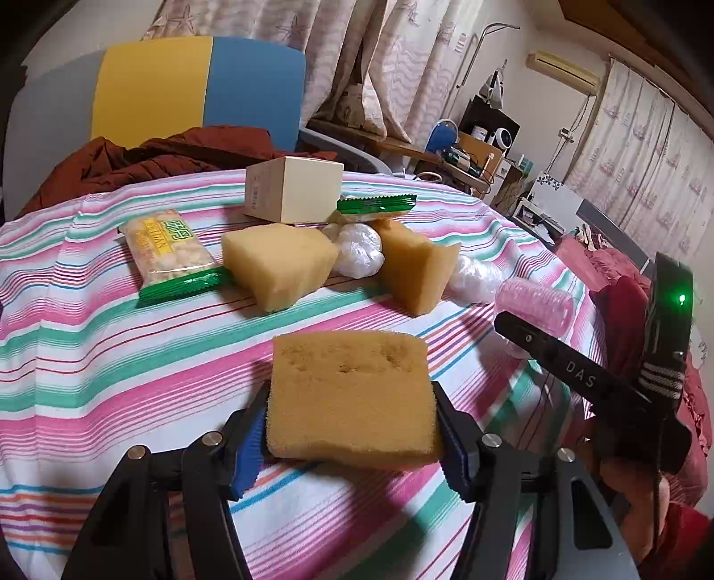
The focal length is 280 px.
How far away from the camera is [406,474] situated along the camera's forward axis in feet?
0.359

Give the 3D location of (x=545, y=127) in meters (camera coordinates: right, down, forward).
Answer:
(2.014, -1.895, 1.793)

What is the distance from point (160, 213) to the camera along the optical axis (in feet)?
0.578

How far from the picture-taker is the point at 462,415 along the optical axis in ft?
0.285

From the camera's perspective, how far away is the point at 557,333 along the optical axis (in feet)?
0.503

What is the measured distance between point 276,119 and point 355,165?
1.218ft

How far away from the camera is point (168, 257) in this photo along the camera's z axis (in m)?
0.144

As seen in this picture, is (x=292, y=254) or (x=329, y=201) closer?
(x=292, y=254)

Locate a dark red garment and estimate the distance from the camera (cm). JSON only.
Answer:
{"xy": [147, 162], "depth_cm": 31.5}

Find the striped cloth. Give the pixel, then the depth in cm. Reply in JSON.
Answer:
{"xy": [133, 357], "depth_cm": 11.0}

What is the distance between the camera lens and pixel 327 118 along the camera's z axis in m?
1.084

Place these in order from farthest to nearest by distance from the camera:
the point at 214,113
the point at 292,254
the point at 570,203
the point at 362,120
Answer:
the point at 570,203
the point at 362,120
the point at 214,113
the point at 292,254

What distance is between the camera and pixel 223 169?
0.408m

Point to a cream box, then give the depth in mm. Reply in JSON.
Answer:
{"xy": [294, 190], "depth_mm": 179}

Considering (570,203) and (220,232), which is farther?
(570,203)

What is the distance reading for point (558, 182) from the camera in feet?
6.307

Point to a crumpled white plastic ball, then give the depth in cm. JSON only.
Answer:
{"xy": [359, 249], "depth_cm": 18.9}

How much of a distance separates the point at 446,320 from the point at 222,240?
0.176 metres

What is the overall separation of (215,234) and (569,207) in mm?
3004

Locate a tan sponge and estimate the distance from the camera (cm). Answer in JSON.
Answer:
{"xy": [350, 393], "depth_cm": 9.7}

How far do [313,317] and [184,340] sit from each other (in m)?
0.080

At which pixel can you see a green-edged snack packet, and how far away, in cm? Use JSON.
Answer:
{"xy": [167, 256], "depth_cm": 14.4}

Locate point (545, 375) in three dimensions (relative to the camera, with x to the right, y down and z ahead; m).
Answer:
(0.174, 0.057, 0.194)
